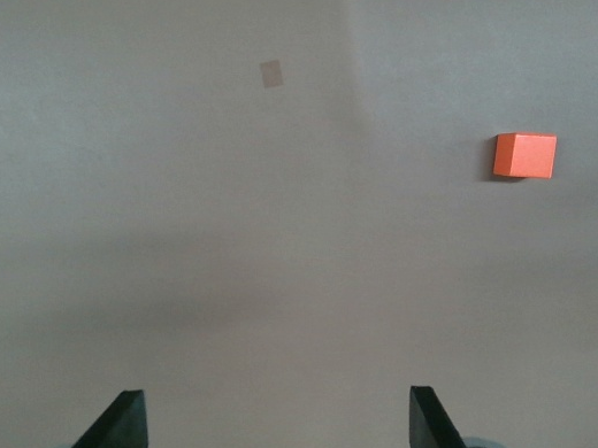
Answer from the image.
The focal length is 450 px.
Question: Could you estimate how far the surface at (524,371) is from the camera? Roughly is fine.
Answer: About 0.59 m.

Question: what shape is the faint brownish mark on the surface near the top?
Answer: It's roughly a small rectangle.

Question: how far is the surface at (161,414) from the orange cube at pixel (523,155) in real life
Roughly is fine.
Answer: Somewhere around 0.57 m.

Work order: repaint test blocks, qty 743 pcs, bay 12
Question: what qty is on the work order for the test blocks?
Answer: 743 pcs

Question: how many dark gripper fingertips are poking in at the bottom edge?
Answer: There are two dark gripper fingertips at the bottom edge.

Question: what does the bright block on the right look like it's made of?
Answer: Probably painted wood or plastic

Question: Is the surface at (161,414) nearer than 1 m to the camera or not? True or false?
Answer: true

